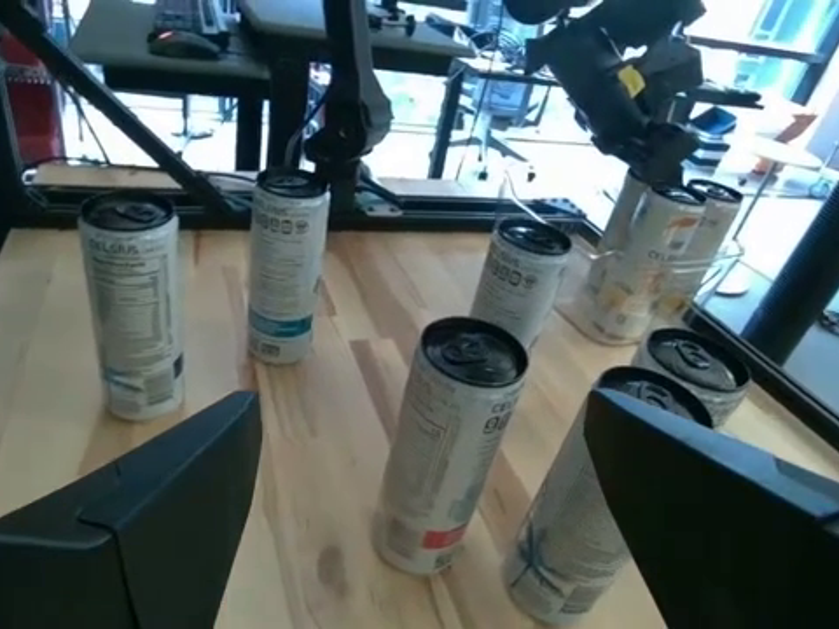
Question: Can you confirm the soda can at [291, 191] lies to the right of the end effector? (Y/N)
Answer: N.

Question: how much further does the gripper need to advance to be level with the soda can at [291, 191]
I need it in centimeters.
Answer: 32.0

